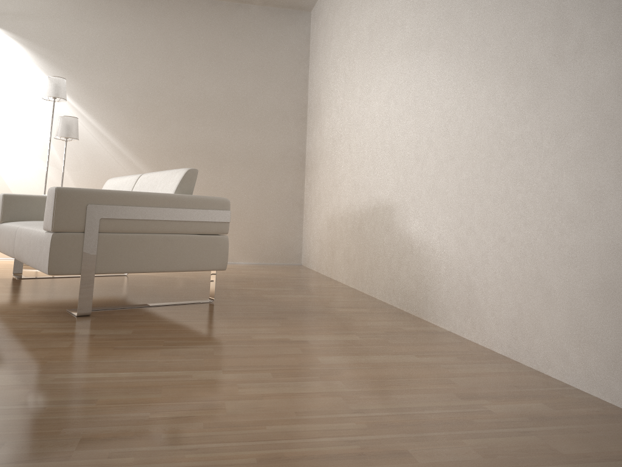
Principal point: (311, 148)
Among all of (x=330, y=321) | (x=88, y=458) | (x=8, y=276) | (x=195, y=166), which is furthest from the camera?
(x=195, y=166)

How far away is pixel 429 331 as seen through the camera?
2.35 m

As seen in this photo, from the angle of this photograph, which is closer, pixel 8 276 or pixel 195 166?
pixel 8 276

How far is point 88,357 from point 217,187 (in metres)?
3.83

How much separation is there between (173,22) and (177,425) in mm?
5006

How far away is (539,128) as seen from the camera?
1.84 metres

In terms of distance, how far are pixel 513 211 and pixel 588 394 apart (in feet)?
2.11

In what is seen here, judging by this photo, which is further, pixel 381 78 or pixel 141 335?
pixel 381 78

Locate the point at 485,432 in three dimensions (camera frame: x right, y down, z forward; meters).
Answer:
(0.40, 0.65, 1.22)

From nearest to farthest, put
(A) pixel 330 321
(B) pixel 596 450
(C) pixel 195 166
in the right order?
(B) pixel 596 450 → (A) pixel 330 321 → (C) pixel 195 166

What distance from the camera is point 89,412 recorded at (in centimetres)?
125

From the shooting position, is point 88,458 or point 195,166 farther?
point 195,166

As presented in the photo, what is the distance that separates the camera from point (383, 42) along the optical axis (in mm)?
3508

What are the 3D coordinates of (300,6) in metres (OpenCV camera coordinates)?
(-0.12, -1.56, 5.88)

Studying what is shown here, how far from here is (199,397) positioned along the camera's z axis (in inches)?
54.7

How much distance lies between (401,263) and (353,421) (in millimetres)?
1761

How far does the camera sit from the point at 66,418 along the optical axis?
1.22 metres

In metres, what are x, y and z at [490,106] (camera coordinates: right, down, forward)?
(0.73, -0.17, 2.16)

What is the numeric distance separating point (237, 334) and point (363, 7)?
2.68m

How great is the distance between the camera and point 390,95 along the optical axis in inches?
130

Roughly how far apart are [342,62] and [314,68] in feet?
3.68

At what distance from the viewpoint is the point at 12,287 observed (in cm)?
324

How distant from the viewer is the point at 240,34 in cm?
579
